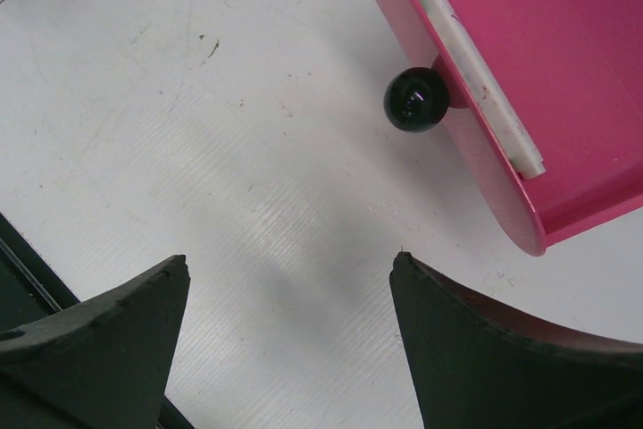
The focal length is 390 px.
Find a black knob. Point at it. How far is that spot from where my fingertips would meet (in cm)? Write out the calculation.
Where the fingertips would meet: at (289, 264), depth ≈ 14.9 cm
Black knob: at (416, 97), depth ≈ 17.9 cm
Ahead = object depth − fingertip depth = 17.9 − 14.9 = 3.0 cm
Right of the fingertips ≈ 5.9 cm
Down from the fingertips ≈ -7.4 cm
Total distance = √(ahead² + right² + down²) = √(3.0² + 5.9² + (-7.4)²) = 9.9 cm
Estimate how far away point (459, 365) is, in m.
0.090
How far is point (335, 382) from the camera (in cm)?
30.4
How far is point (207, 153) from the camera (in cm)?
32.6
